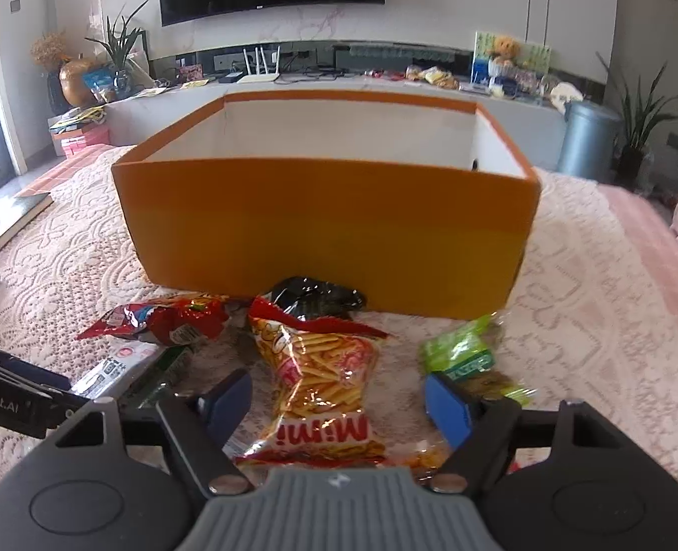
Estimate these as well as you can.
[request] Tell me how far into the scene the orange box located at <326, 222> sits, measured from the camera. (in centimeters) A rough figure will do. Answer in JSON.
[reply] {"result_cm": 23}
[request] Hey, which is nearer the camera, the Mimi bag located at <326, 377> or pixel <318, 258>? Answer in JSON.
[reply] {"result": "Mimi bag located at <326, 377>"}
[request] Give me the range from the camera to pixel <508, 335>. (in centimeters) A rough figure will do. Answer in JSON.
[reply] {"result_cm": 26}
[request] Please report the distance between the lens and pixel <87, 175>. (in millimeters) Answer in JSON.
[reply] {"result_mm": 531}
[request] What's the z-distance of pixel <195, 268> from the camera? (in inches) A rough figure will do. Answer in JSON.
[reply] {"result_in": 11}
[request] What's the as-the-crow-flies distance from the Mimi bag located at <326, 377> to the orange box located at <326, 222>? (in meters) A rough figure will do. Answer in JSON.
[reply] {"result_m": 0.10}
